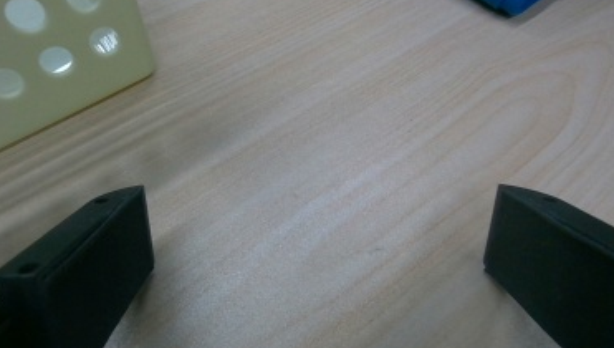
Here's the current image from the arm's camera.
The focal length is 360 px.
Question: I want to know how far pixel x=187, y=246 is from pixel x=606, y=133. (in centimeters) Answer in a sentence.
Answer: Taking depth into account, pixel x=187, y=246 and pixel x=606, y=133 are 14.4 cm apart.

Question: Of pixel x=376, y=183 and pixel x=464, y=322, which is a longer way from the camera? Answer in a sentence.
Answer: Of pixel x=376, y=183 and pixel x=464, y=322, the one sitting further away is pixel x=376, y=183.

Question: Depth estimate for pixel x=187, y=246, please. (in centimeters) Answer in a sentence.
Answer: In camera coordinates, pixel x=187, y=246 has a depth of 9.8 cm.

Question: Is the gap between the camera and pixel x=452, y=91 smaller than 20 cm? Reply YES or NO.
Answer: YES

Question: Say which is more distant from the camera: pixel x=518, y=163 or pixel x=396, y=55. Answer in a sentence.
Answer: In this photo, of pixel x=518, y=163 and pixel x=396, y=55, the more distant one is pixel x=396, y=55.

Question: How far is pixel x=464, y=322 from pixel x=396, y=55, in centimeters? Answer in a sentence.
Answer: Pixel x=464, y=322 and pixel x=396, y=55 are 10.0 cm apart.

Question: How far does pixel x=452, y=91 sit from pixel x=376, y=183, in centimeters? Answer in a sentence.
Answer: The 3D distance between pixel x=376, y=183 and pixel x=452, y=91 comes to 5.2 cm.

